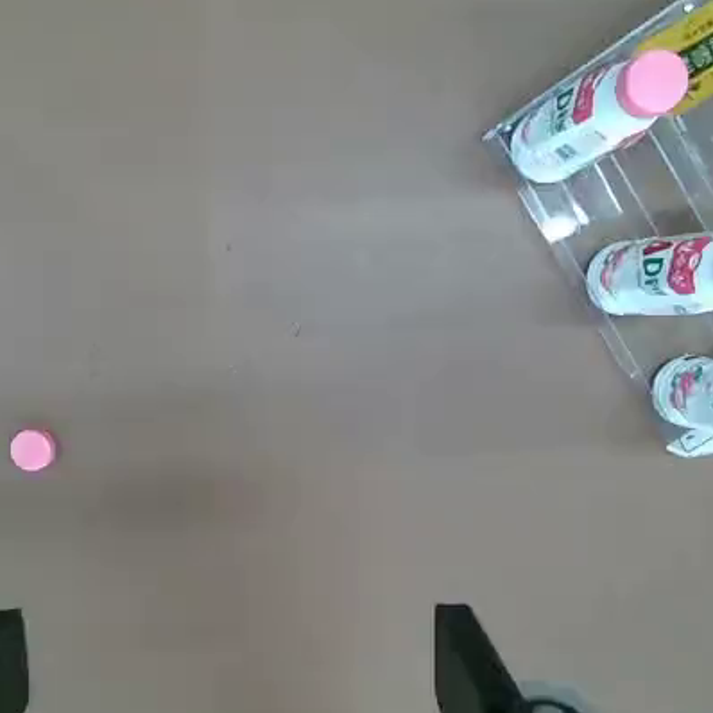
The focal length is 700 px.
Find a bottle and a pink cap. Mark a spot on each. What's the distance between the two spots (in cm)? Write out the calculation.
Bottle: at (613, 101), depth ≈ 45.0 cm
Pink cap: at (656, 79), depth ≈ 43.0 cm
Difference in the image plane ≈ 1.8 cm
Depth difference = 45.0 − 43.0 = 2.0 cm
Total distance = √(difference in the image plane² + depth difference²) = √(1.8² + 2.0²) = 2.7 cm
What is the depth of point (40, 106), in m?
0.631
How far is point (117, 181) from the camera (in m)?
0.636
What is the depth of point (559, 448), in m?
0.652
